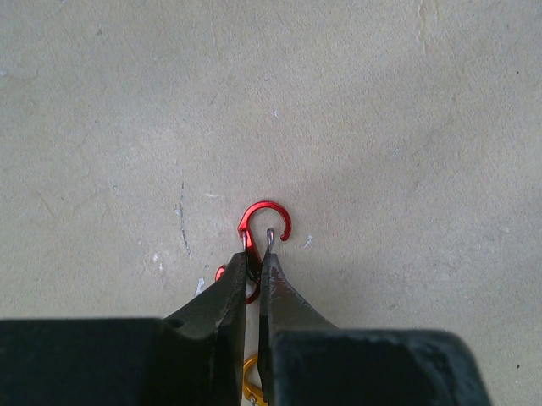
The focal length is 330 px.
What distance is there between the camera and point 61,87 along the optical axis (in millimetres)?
154

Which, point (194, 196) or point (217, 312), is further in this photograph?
point (194, 196)

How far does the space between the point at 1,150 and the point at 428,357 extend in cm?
19.9

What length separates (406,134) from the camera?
0.145 m

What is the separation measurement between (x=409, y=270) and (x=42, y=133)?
0.184 metres

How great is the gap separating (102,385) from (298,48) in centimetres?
14.7

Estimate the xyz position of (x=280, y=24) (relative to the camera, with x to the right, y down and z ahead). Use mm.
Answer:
(2, -81, 146)

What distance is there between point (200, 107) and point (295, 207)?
63 millimetres

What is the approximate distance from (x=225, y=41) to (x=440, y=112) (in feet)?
0.331

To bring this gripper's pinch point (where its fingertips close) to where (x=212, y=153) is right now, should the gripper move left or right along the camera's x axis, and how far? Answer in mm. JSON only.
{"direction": "left", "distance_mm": 20}

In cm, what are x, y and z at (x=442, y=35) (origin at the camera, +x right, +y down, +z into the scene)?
(7.3, -7.4, 14.1)

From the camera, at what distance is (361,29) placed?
14.3 centimetres

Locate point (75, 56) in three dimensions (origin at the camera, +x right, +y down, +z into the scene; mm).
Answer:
(-94, -70, 153)

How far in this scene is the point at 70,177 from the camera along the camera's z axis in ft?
0.514

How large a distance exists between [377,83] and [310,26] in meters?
0.039

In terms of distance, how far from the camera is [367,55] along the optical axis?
144mm

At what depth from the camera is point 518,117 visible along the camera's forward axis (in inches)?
5.57

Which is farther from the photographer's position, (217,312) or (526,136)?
(526,136)

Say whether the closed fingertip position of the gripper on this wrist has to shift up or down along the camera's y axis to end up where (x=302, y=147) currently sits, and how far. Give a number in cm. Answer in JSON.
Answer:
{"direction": "up", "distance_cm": 5.1}

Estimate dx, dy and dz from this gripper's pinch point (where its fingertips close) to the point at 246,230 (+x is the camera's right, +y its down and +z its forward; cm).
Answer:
(-0.5, -1.4, 0.4)

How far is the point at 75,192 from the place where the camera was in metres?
0.157

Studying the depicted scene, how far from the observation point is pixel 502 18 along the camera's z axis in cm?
13.9

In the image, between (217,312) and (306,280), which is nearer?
(217,312)

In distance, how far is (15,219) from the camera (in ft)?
0.525

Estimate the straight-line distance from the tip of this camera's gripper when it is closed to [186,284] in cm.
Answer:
3.7
